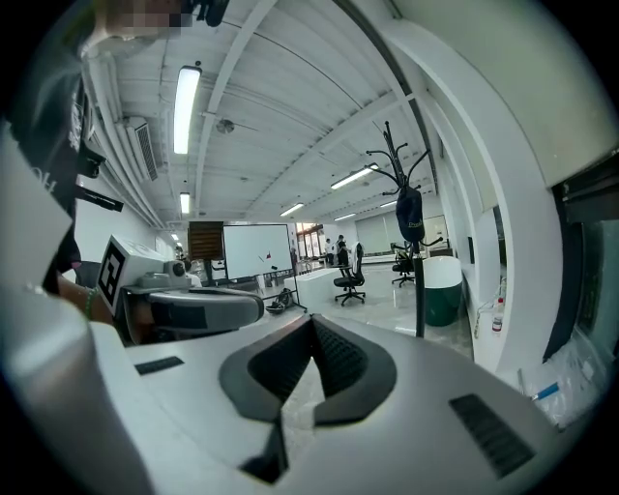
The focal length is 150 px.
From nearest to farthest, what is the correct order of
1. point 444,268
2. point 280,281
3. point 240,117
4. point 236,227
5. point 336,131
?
point 240,117, point 444,268, point 336,131, point 236,227, point 280,281

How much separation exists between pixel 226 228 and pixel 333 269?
2.446 metres

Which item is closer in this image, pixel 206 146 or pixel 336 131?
pixel 206 146

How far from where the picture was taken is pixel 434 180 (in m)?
3.485

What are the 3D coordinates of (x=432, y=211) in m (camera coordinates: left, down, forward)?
(-4.257, -1.171, 4.190)

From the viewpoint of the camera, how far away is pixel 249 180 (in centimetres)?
310.2

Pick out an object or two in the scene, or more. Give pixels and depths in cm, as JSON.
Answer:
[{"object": "cap", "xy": [411, 216], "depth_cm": 63.4}]

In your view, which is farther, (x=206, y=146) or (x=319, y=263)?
(x=319, y=263)

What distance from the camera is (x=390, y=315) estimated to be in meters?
1.928

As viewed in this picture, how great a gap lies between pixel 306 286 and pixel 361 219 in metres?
3.531

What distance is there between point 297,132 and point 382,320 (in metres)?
3.120

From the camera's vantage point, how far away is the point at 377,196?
4693 millimetres

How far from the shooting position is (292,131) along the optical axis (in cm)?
190.7

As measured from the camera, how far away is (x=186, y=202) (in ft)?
8.675

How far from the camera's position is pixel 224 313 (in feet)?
0.360

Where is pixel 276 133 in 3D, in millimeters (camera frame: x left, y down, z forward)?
(537, -1706, 1905)

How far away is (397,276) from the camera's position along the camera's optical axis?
369.3 centimetres

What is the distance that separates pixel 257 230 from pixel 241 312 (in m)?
2.672
